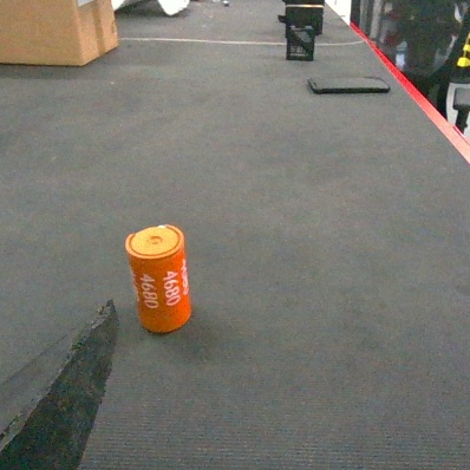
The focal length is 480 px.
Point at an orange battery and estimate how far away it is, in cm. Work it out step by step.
Position in the image: (158, 279)
Edge pixels: (152, 227), (170, 332)
Apparent span = √((170 - 152)² + (332 - 227)²) = 107 px
True span ≈ 8.9 cm
Depth = focal length · true span / apparent span = 480 · 8.9 / 107 = 39.9 cm
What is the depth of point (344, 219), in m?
0.564
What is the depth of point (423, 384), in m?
0.355
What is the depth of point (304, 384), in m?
0.354
